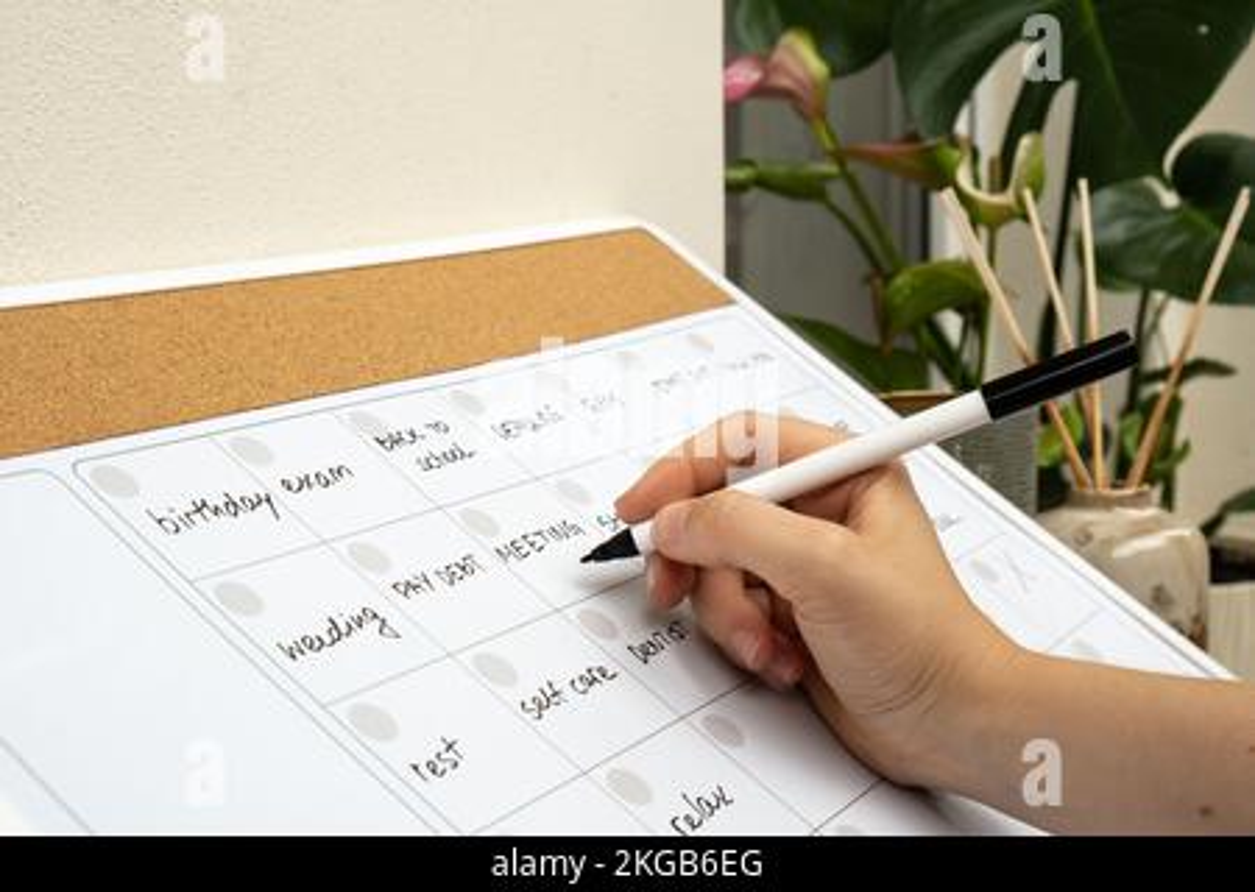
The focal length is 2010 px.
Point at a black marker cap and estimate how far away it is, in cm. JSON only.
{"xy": [1061, 374], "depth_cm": 51.8}
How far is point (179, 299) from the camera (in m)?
0.53
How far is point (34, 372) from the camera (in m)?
0.49
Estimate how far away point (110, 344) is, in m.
0.51
